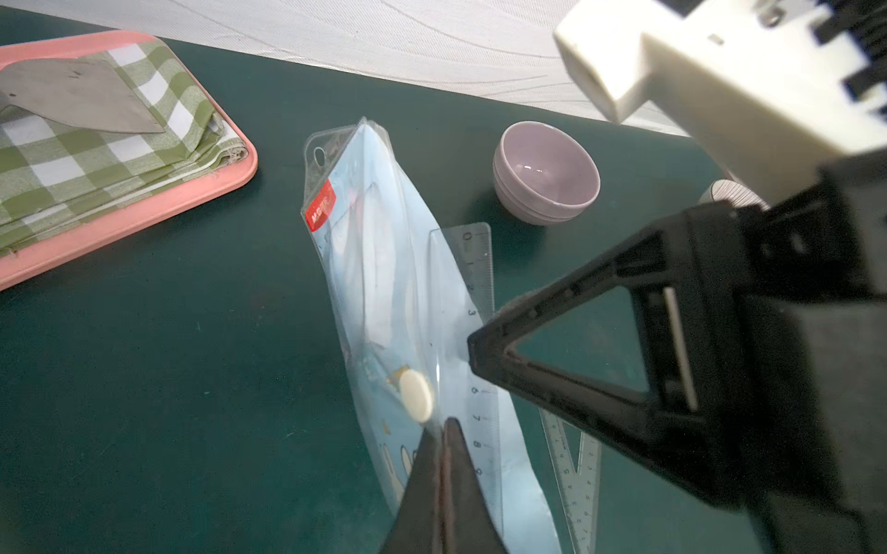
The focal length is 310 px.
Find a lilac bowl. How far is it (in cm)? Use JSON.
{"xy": [546, 176], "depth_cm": 36.1}
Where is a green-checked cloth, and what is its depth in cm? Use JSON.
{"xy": [72, 174], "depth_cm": 23.7}
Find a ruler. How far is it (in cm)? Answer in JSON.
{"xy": [574, 458], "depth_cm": 24.7}
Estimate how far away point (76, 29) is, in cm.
32.1
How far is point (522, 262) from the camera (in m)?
0.33
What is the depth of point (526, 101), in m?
0.49
